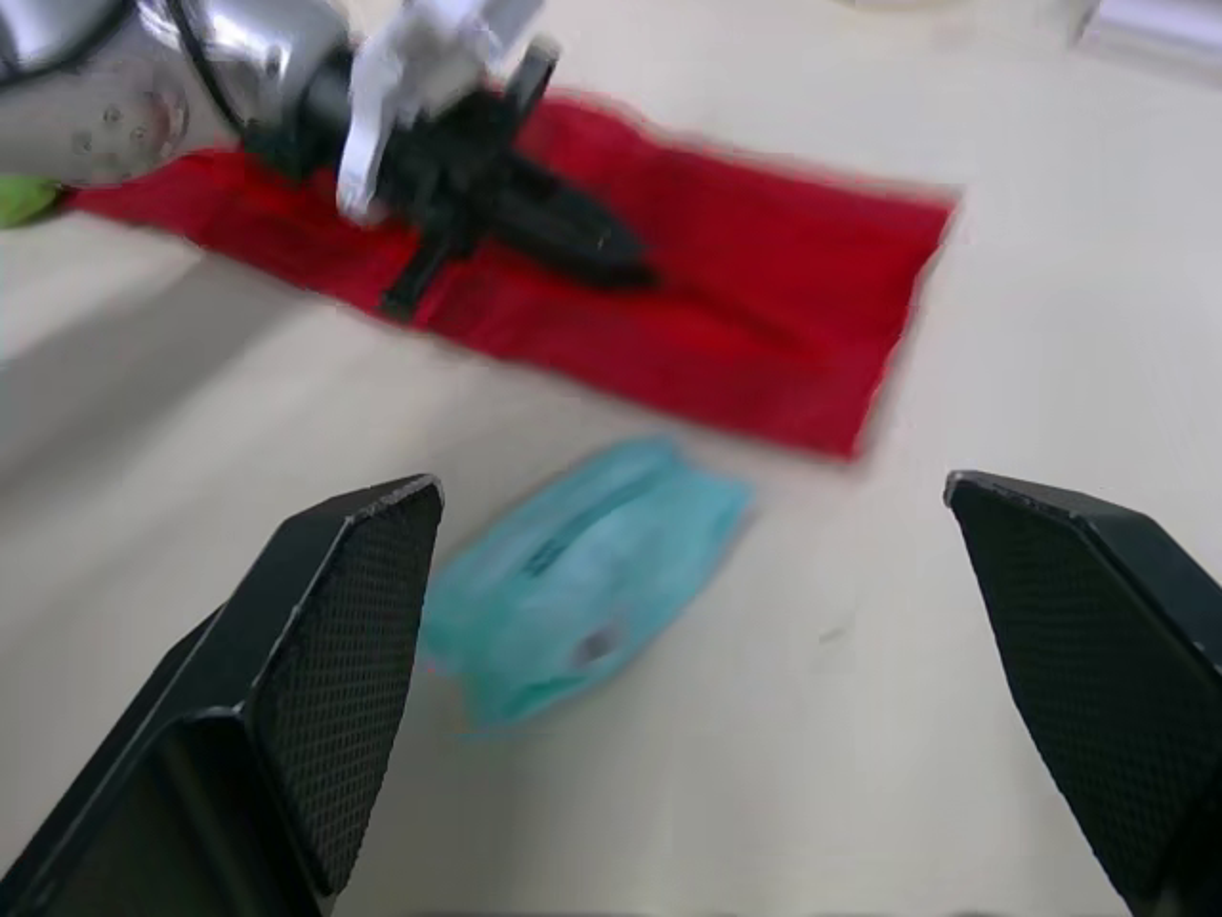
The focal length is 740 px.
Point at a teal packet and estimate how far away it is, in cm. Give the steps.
Pixel: (583, 572)
Edges: (529, 499), (642, 648)
Size in the image = √((642 − 529)² + (648 − 499)²) = 187 px
Real size ≈ 5.7 cm
Distance from the camera = focal length × real size / size in the image = 740 × 5.7 / 187 = 22.6 cm
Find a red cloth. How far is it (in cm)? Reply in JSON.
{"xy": [770, 325], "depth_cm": 29.1}
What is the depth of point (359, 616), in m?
0.071
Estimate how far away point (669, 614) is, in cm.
22.0
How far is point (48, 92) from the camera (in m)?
0.234
